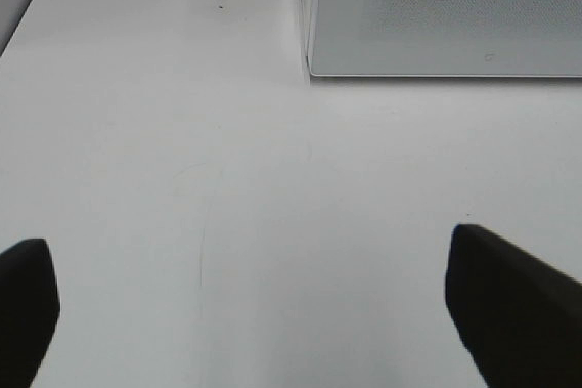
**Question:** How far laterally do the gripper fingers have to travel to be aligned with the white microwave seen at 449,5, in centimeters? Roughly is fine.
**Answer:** 18 cm right, approximately.

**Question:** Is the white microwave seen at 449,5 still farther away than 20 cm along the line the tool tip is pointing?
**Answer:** yes

